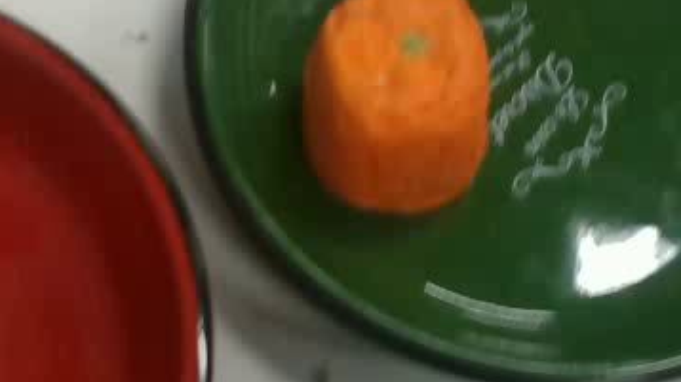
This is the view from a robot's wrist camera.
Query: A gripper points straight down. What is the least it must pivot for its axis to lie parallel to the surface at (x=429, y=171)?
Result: About 13 deg.
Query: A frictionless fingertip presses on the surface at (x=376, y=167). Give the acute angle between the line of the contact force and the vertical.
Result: About 77 deg.
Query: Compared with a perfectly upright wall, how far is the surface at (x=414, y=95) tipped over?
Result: About 81 deg.
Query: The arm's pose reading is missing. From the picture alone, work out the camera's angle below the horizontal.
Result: About 65 deg.
